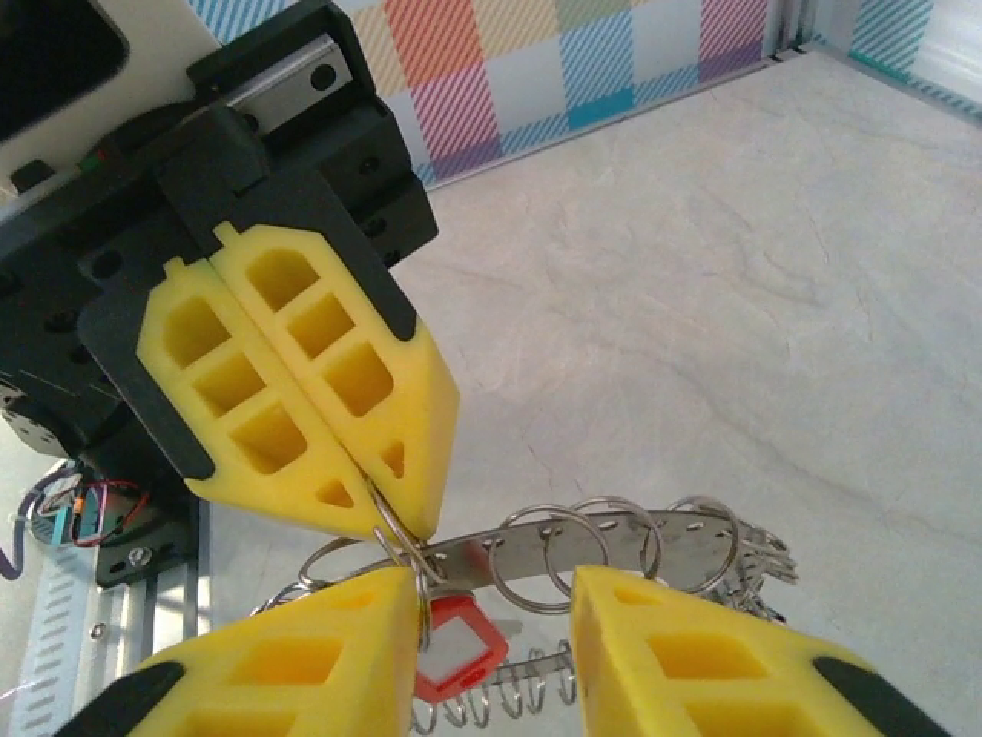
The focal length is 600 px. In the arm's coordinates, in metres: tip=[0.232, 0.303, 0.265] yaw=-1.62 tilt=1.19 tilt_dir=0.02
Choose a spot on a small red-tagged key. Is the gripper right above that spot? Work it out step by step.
Small red-tagged key: pixel (468, 645)
Where the gripper would land: (519, 655)
Offset right in the picture ≈ -0.008 m
Offset up in the picture ≈ 0.000 m
Picture right, in the arm's axes = (cos(yaw), sin(yaw)) = (cos(-1.62), sin(-1.62)) = (-0.049, -0.999)
Picture up, in the arm's axes = (-sin(yaw), cos(yaw)) = (0.999, -0.049)
Move = offset right * picture right + offset up * picture up = -0.008 * (-0.049, -0.999) + 0.000 * (0.999, -0.049) = (0.000, 0.008) m
Target = tip + move = (0.232, 0.303) + (0.000, 0.008) = (0.232, 0.311) m
Length of the move = sqrt(0.000^2 + 0.008^2) = 0.008 m
Lined up (within 0.02 m)? 0.008 < 0.02, so yes
